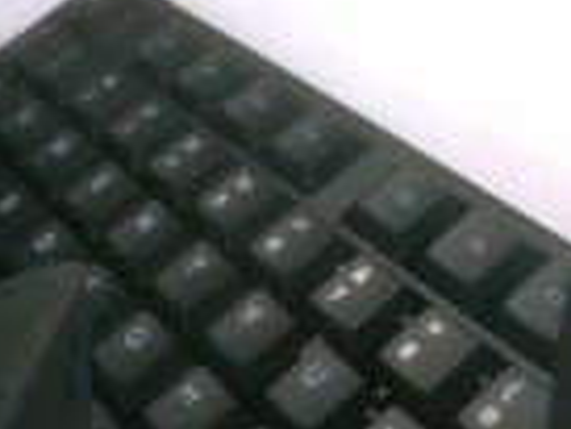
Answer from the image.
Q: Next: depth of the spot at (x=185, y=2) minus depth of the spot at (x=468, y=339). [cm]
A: 12.8
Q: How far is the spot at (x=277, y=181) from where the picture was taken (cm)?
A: 20.1
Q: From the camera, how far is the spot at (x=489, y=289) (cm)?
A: 16.9
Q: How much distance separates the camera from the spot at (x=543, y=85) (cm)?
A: 23.2
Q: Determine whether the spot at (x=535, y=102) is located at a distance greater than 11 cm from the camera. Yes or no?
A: yes
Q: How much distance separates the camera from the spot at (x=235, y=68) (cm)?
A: 22.5
